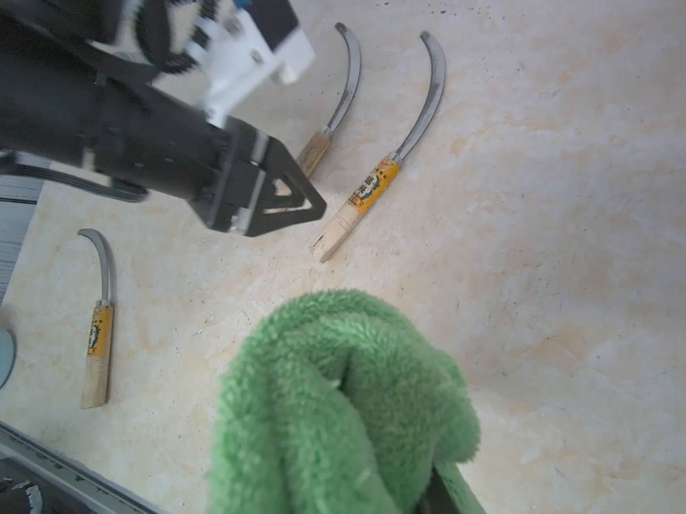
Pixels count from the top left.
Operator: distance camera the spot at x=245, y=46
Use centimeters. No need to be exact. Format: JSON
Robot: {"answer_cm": 18}
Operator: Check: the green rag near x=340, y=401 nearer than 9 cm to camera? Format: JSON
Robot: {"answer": true}
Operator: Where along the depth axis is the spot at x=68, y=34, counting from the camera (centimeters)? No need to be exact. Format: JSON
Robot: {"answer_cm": 14}
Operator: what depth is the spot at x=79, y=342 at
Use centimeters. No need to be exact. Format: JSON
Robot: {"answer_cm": 45}
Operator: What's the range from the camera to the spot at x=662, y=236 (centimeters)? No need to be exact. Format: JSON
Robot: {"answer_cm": 21}
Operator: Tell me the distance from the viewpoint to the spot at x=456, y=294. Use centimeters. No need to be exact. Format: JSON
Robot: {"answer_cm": 26}
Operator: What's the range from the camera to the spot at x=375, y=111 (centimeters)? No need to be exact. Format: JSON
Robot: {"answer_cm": 35}
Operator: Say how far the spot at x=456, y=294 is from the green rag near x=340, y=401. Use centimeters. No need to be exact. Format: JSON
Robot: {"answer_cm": 23}
